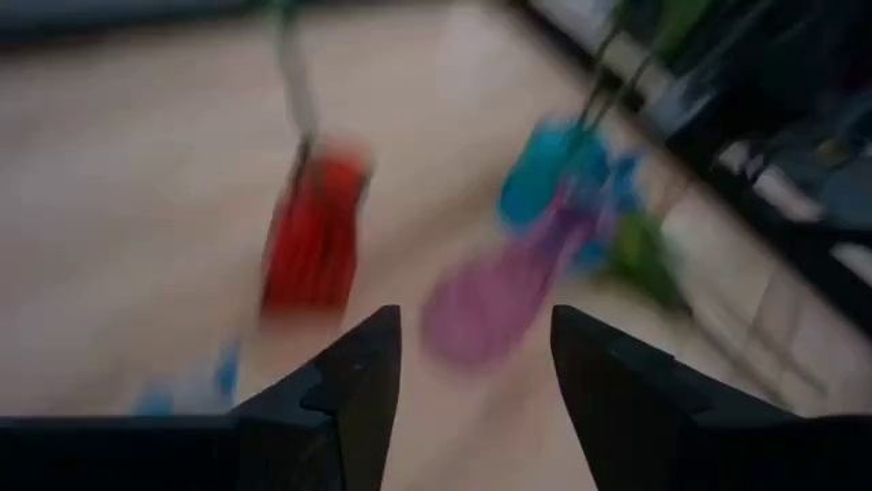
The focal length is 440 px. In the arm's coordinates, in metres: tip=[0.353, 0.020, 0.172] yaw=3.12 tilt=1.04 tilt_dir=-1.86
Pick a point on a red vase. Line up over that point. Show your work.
Red vase: at (316, 233)
Where the gripper would land: (322, 460)
Offset right in the picture: about -0.034 m
Offset up in the picture: about 0.091 m
Picture right, in the arm's axes = (cos(yaw), sin(yaw)) = (cos(3.12), sin(3.12)) = (-1.000, 0.022)
Picture up, in the arm's axes = (-sin(yaw), cos(yaw)) = (-0.022, -1.000)
Move = offset right * picture right + offset up * picture up = -0.034 * (-1.000, 0.022) + 0.091 * (-0.022, -1.000) = (0.032, -0.092) m
Target = tip + move = (0.353, 0.020) + (0.032, -0.092) = (0.385, -0.072) m
Distance to move = sqrt(0.032^2 + (-0.092)^2) = 0.097 m
Already lined up (within 0.02 m)? 0.097 >= 0.02, so no
